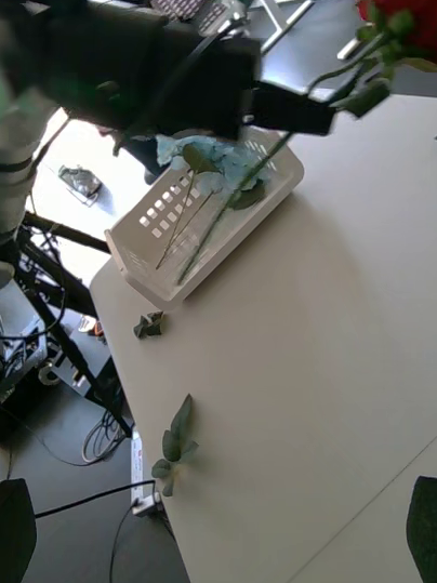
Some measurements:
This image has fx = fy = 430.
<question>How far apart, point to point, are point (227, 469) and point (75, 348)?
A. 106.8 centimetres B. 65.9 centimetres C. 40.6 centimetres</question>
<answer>A. 106.8 centimetres</answer>
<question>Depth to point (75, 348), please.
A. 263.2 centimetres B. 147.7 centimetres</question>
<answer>B. 147.7 centimetres</answer>
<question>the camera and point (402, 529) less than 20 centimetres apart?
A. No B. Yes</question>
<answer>A. No</answer>
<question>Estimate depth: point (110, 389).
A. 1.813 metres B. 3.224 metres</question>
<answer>A. 1.813 metres</answer>
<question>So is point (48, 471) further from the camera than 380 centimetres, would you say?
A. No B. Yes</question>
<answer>A. No</answer>
